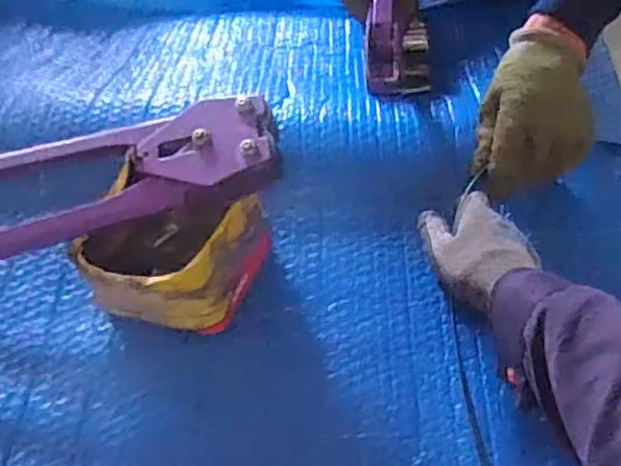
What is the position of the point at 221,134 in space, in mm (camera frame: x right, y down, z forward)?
(-70, -79, 576)

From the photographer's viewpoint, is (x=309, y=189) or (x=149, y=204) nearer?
(x=149, y=204)

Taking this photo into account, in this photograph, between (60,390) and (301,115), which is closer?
(60,390)

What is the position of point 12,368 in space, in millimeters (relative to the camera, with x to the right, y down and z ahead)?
(-240, 110, 597)

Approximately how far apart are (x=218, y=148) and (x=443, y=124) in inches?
9.62

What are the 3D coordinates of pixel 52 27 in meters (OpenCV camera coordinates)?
(-0.368, -0.296, 1.070)

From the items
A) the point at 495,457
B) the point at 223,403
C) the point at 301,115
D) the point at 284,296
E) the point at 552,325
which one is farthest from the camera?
the point at 301,115

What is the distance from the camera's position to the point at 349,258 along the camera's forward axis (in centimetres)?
64.0

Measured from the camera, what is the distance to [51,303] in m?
0.646

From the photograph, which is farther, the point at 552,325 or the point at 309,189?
the point at 309,189

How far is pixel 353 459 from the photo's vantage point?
53.0 cm

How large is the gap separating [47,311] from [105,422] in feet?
0.430

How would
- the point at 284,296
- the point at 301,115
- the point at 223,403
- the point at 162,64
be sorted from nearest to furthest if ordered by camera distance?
the point at 223,403 → the point at 284,296 → the point at 301,115 → the point at 162,64

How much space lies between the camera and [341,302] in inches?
24.11

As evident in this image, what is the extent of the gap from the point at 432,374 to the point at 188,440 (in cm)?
19.9

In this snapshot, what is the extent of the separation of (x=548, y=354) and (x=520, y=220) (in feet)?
0.796

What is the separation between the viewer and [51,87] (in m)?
0.803

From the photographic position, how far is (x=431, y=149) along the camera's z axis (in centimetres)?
68.0

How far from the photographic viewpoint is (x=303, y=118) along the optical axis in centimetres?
71.7

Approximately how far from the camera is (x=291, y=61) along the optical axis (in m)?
0.822

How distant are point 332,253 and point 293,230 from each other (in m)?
0.045

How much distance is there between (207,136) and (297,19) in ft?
1.344

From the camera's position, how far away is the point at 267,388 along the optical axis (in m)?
0.571
